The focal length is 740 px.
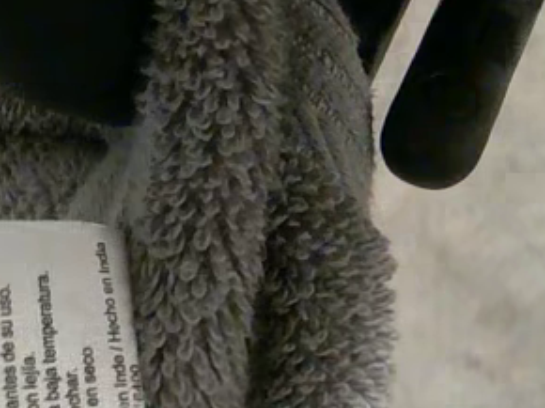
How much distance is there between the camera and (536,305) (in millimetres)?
672

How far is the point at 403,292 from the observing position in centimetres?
72.2

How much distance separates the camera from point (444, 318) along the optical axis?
70.9 cm

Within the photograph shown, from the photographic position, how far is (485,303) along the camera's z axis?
2.266 feet

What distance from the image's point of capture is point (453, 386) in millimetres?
716

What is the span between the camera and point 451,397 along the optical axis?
718 mm

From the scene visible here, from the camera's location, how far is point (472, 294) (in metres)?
0.69

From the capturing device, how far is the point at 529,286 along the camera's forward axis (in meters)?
0.67

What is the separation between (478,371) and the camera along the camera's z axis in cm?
70.4
